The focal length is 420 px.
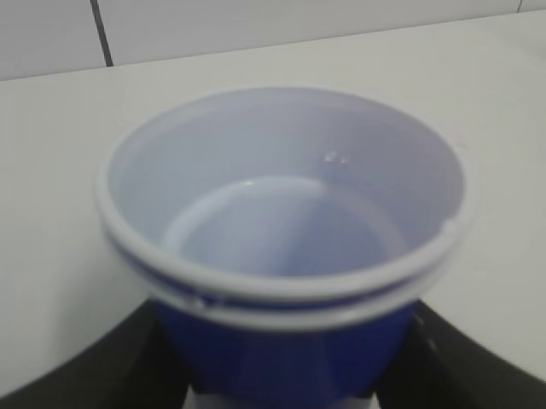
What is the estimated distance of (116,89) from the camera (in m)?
0.29

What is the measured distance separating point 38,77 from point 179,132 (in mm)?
257

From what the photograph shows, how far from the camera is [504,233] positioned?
18.8cm

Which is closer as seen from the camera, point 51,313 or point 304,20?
point 51,313

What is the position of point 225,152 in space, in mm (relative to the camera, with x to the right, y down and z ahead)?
(-12, -10, 110)

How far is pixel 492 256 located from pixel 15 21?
0.32 m

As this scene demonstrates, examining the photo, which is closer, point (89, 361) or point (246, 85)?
point (89, 361)

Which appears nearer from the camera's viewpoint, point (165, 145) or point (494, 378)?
point (494, 378)

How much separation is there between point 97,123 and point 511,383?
0.817 feet

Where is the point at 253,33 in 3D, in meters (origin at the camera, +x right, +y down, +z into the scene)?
(-0.016, -0.128, 0.345)

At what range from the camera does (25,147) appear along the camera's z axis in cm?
23.5

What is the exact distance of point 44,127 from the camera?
0.825 feet

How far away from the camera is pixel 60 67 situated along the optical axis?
12.17 inches

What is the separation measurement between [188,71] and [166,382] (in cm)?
26.4

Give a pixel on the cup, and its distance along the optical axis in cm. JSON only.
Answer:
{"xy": [282, 212], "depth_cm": 11.8}

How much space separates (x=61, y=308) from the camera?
15.6 cm

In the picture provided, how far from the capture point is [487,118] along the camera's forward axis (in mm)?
265

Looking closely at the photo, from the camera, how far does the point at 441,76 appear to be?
12.31 inches
